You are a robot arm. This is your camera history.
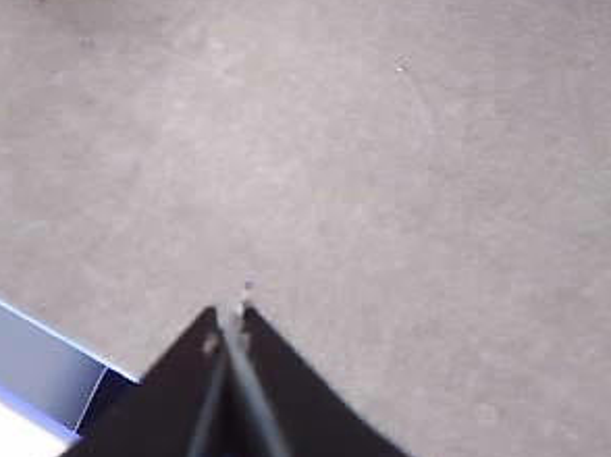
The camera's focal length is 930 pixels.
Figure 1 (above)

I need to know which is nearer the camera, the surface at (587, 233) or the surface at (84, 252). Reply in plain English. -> The surface at (587, 233) is nearer the lens.
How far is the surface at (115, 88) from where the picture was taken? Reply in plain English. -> 45 centimeters.
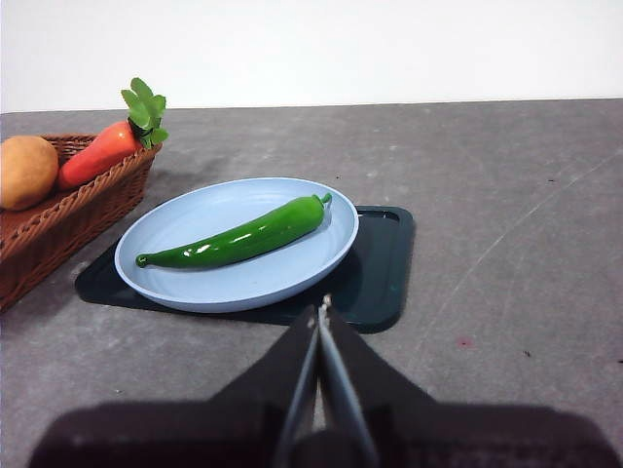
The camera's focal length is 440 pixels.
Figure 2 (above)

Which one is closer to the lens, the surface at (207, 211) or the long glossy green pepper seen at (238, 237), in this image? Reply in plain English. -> The long glossy green pepper seen at (238, 237).
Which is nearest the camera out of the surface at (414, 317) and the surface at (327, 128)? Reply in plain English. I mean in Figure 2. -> The surface at (414, 317) is nearer.
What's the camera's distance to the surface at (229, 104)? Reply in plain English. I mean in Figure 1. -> Roughly 44 centimeters.
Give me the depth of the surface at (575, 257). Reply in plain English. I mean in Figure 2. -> Approximately 34 centimeters.
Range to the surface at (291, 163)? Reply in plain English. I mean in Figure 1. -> Depth: 42 centimeters.
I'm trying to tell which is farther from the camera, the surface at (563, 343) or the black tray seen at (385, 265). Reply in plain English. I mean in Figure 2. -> I'd go with the black tray seen at (385, 265).
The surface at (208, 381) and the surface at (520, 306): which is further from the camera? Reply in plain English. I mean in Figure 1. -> The farther one is the surface at (520, 306).
